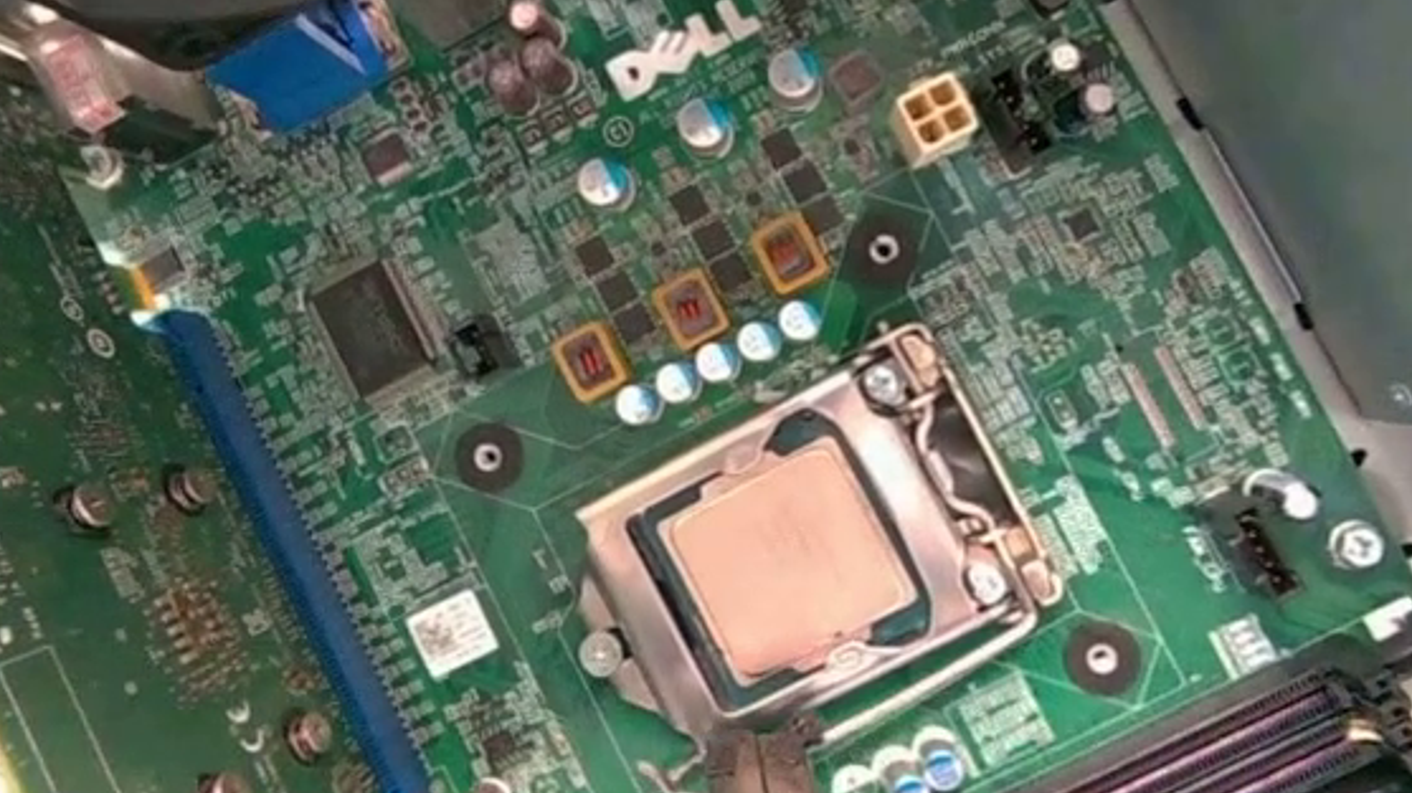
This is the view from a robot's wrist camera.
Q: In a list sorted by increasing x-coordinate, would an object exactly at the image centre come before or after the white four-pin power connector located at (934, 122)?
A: Before
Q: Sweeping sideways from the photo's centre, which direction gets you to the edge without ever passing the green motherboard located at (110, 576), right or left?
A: Right
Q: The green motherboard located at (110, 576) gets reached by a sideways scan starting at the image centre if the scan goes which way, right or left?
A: Left
